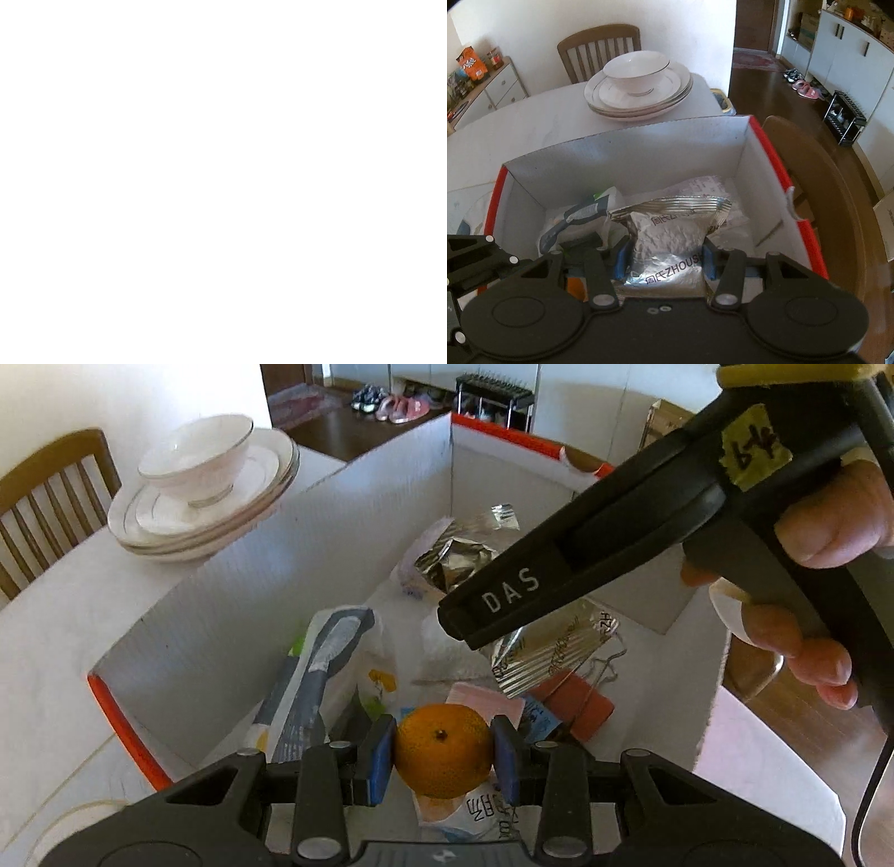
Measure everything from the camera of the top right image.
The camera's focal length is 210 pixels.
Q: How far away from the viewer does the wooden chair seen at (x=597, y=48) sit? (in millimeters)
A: 866 millimeters
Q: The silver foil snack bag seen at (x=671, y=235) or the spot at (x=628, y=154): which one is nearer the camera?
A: the silver foil snack bag seen at (x=671, y=235)
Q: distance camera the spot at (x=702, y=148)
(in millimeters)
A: 220 millimeters
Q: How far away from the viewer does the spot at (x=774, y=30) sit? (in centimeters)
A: 187.9 centimeters
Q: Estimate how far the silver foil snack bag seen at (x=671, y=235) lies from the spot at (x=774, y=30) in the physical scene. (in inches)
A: 123.9 inches
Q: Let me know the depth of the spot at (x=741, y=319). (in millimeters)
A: 48 millimeters
